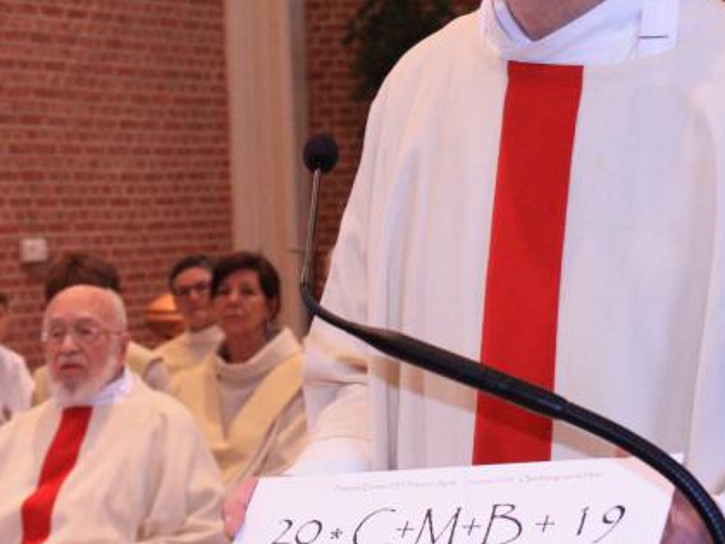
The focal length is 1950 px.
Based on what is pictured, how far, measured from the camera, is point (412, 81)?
8.65 ft

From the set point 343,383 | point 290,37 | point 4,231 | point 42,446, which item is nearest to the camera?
point 343,383

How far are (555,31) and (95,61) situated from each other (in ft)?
30.4

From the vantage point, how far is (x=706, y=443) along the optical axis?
224cm

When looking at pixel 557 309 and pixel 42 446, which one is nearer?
pixel 557 309

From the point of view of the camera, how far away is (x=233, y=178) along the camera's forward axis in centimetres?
1258

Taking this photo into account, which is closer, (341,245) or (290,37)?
(341,245)

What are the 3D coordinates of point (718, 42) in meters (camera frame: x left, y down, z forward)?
(-0.44, -0.29, 2.41)

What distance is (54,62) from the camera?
36.9ft

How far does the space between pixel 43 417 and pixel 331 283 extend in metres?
3.41

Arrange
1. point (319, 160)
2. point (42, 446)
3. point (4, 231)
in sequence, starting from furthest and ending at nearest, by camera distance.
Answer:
1. point (4, 231)
2. point (42, 446)
3. point (319, 160)

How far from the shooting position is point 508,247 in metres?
2.42

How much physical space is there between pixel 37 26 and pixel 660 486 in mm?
9663

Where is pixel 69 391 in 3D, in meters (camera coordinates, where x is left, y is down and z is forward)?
(0.88, 0.36, 5.87)

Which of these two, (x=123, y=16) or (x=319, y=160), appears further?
(x=123, y=16)

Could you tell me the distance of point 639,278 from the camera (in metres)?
2.35

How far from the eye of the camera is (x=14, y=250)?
10.9m

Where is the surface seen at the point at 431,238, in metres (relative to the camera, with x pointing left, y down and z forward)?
(-0.09, -0.04, 2.51)

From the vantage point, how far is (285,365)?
702 centimetres

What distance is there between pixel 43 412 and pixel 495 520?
4242 mm

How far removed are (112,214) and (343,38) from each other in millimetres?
2298

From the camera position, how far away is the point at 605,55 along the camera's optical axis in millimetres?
2448

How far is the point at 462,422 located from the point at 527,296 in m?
0.19
